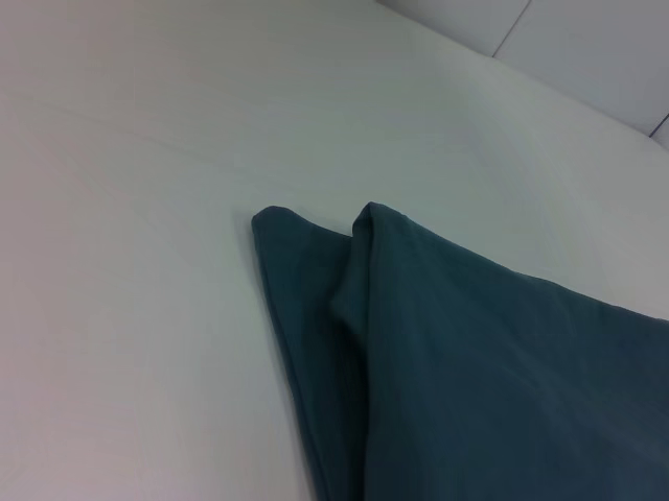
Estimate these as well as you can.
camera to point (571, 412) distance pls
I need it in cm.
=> around 33.9 cm
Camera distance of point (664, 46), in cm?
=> around 105.2 cm
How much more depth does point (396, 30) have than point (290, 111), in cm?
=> around 36.0 cm
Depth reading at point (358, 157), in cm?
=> around 46.3 cm
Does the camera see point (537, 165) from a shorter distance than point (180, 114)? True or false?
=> false
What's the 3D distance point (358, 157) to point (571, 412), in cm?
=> around 22.5 cm
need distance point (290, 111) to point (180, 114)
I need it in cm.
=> around 10.5 cm
